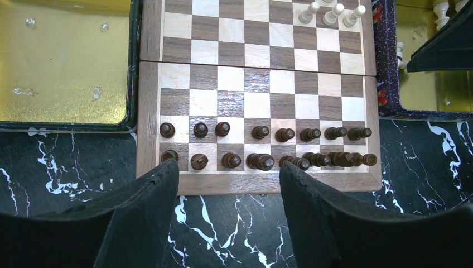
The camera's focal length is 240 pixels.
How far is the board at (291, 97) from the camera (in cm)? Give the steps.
Physical size ≈ 28.4 cm
Endpoints: (139, 97), (375, 97)
Size in the image = 375 - 139 = 236 px
Distance = focal length × physical size / size in the image = 240 × 28.4 / 236 = 28.9 cm
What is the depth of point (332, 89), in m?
0.293
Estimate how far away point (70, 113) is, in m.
0.262
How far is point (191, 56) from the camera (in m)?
0.268
